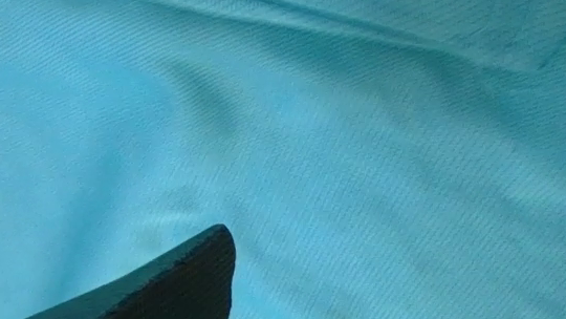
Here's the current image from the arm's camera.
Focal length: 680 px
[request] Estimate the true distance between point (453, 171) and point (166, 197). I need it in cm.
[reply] 9.4
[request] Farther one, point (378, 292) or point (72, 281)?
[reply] point (72, 281)
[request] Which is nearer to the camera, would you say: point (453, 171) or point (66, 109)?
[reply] point (453, 171)
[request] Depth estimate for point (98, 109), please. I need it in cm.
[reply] 21.3
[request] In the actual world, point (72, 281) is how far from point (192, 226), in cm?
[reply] 6.8
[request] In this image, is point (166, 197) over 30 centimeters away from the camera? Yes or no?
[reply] No
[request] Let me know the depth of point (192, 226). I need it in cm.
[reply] 22.7
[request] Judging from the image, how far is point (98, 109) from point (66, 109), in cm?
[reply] 1.1
